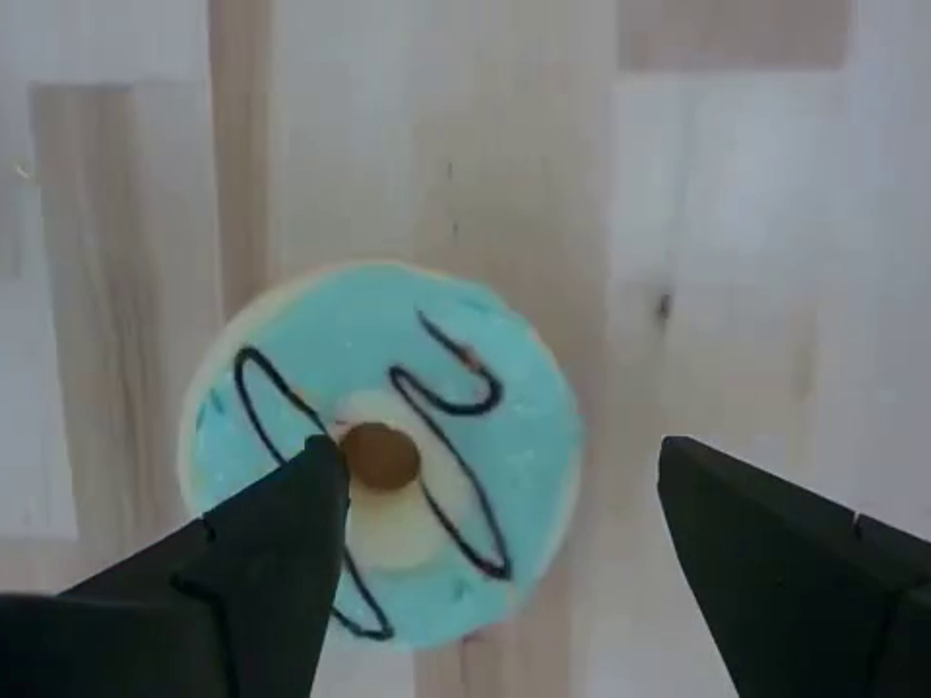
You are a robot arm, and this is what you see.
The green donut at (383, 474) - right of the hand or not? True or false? false
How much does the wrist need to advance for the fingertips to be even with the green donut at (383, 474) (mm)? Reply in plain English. Roughly 11 millimeters ahead of the tips.
